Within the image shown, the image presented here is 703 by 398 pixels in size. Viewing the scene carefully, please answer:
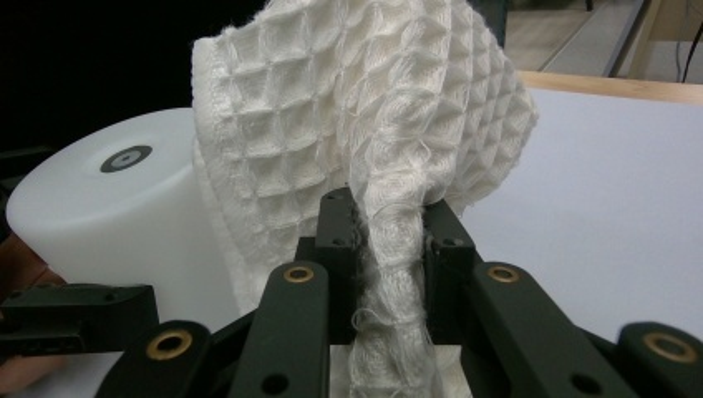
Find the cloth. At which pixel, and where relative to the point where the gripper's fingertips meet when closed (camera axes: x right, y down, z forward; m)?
(365, 125), offset (-0.005, -0.025, -0.019)

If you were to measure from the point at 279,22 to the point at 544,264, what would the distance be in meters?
0.195

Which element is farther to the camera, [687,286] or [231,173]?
[687,286]

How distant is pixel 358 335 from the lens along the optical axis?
81 millimetres

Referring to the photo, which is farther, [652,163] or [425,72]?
[652,163]

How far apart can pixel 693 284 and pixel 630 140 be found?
142mm

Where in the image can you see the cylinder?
(116, 218)

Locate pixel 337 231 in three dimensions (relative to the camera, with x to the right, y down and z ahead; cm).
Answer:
(-0.3, 0.7, 8.2)

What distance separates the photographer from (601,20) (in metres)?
2.298

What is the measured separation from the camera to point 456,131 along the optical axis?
93mm

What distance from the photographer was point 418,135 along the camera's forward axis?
8.9 cm

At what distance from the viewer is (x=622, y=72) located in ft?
4.560

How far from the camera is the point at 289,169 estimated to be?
101 millimetres

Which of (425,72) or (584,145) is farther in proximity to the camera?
(584,145)

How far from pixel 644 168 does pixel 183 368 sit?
31.5 cm

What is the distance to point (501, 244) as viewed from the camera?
225 mm

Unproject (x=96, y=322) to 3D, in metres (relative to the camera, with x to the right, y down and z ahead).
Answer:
(-0.084, 0.041, 0.118)

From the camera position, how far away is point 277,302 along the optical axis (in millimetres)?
62
